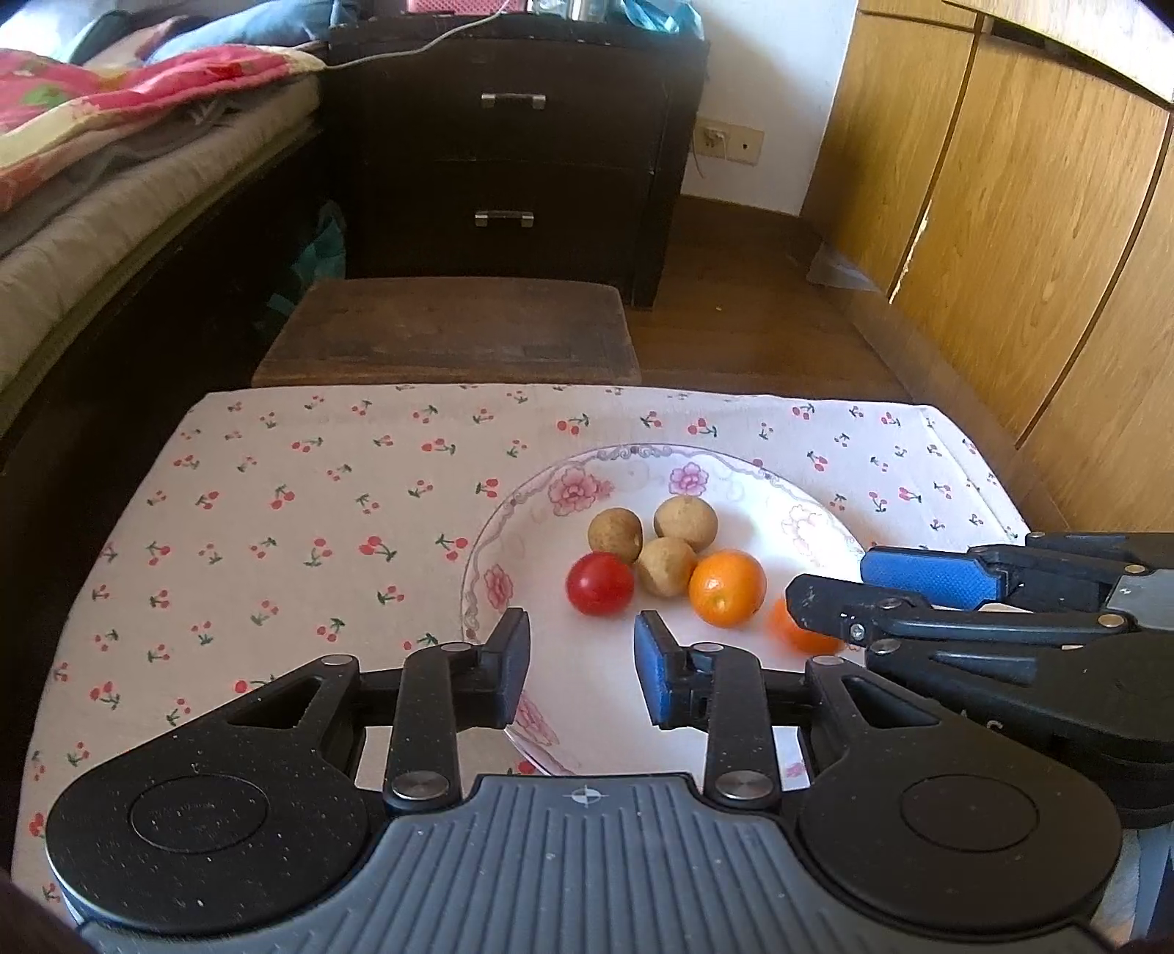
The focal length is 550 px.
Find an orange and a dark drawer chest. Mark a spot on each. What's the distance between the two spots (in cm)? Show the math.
Orange: pixel (727, 584), depth ≈ 21.9 cm
Dark drawer chest: pixel (527, 147), depth ≈ 69.5 cm
Difference in the image plane ≈ 57.6 cm
Depth difference = 69.5 - 21.9 = 47.6 cm
Distance = √(difference in the image plane² + depth difference²) = √(57.6² + 47.6²) = 74.7 cm
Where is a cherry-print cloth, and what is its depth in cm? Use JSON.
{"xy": [299, 525], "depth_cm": 25.1}
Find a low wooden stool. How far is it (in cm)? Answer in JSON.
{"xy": [352, 329], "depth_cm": 37.6}
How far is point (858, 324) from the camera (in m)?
1.03
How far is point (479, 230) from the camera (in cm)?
78.7
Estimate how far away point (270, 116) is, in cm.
43.9
